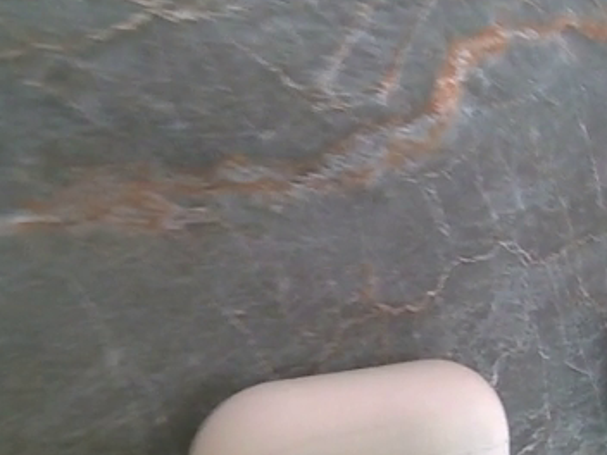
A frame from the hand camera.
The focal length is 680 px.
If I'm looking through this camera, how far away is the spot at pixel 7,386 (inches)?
It's roughly 3.7 in from the lens.
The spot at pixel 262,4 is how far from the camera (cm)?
That's 12.5 cm.
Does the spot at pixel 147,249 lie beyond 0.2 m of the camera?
no
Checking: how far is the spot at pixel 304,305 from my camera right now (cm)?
Around 12.0 cm.
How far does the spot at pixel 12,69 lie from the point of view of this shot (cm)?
Maybe 10.0 cm.
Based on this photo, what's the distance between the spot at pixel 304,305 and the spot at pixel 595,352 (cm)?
Looks like 8.6 cm.
